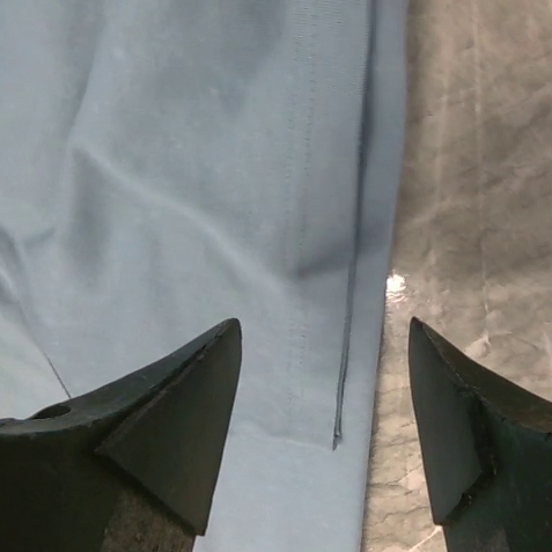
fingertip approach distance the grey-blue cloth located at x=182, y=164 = 2.4 inches.
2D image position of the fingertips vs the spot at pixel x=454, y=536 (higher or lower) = Higher.
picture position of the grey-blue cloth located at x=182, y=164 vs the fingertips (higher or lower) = Higher.
